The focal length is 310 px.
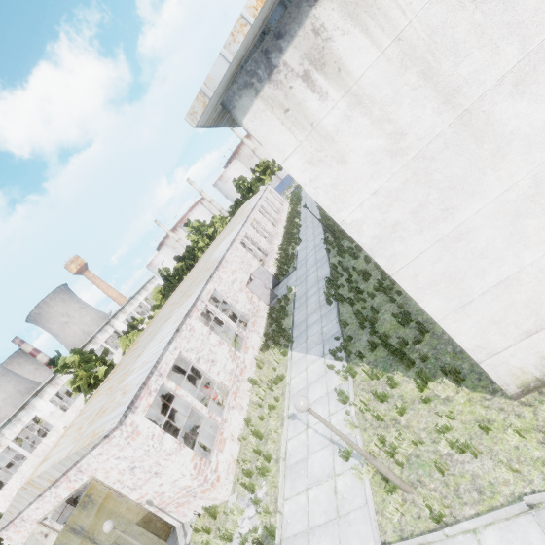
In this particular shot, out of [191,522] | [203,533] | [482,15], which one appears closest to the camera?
[482,15]

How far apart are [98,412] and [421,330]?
41.8ft

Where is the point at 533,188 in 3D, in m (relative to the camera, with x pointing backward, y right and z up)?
(-4.90, 3.91, 1.26)

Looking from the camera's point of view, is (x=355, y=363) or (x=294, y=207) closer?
(x=355, y=363)

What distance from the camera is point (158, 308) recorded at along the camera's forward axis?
4081cm

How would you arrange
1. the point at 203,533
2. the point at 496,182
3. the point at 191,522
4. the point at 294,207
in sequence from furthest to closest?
1. the point at 294,207
2. the point at 191,522
3. the point at 203,533
4. the point at 496,182

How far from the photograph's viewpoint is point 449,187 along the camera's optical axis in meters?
4.99

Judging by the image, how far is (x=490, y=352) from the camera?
6.17 metres

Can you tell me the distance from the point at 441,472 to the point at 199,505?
30.7 ft

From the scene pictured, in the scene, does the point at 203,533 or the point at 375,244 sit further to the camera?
the point at 203,533

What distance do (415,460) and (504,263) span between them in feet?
15.9

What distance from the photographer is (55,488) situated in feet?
39.9

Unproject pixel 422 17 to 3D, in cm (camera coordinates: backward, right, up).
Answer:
(-416, 192, 328)

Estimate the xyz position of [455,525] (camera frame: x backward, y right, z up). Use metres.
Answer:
(-5.73, 3.30, -4.57)

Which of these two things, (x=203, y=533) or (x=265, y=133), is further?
(x=203, y=533)

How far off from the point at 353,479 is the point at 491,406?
3773 mm

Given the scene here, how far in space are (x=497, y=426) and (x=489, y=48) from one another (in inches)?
263

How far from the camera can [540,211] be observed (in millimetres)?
5026

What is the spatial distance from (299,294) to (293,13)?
16.8m

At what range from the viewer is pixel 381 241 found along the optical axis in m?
5.44

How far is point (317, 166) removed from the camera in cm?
502

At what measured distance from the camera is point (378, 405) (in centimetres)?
915

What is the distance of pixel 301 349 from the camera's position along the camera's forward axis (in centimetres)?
1492
